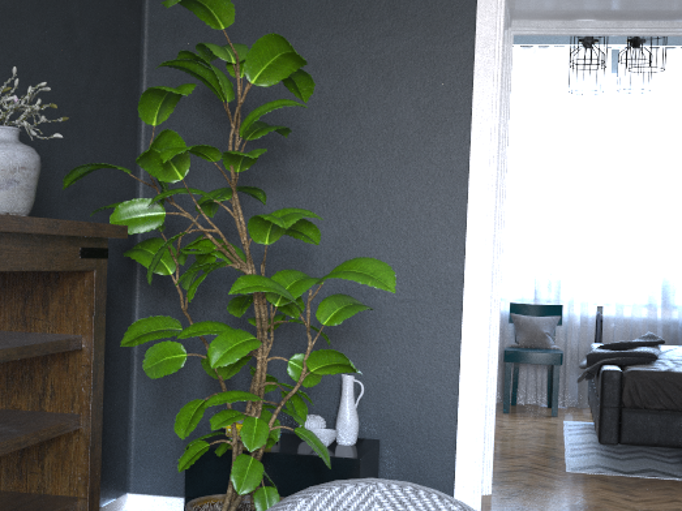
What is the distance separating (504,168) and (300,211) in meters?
2.02

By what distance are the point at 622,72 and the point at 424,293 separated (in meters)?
4.93

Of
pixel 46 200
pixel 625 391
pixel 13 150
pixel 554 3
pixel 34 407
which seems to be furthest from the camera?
pixel 625 391

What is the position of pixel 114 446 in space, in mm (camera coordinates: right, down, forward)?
(-914, 770, 4625)

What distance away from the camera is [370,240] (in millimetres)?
4619

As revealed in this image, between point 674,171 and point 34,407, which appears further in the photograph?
point 674,171

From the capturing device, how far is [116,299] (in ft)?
15.1

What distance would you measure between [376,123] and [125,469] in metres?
1.76

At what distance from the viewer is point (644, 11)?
5.11 metres

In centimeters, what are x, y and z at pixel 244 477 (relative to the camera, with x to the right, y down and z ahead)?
(-28, 66, 338)

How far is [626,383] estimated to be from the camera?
623 cm

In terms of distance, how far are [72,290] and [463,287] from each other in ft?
5.69

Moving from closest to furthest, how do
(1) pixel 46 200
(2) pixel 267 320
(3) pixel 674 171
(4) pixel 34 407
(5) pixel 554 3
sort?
(4) pixel 34 407
(2) pixel 267 320
(1) pixel 46 200
(5) pixel 554 3
(3) pixel 674 171

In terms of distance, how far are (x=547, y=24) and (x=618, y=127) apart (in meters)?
3.68

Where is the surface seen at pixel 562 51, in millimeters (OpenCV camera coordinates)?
(1703, -1564, 8973)

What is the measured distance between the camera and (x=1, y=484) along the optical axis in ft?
11.2

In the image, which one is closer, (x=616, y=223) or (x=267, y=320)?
(x=267, y=320)

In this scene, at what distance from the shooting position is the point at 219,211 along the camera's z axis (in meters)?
4.73

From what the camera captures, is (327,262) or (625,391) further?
(625,391)

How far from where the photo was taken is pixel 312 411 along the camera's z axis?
4659 mm

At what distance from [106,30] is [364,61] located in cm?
101

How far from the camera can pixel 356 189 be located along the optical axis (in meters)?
4.63

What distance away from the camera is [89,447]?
3.29 m
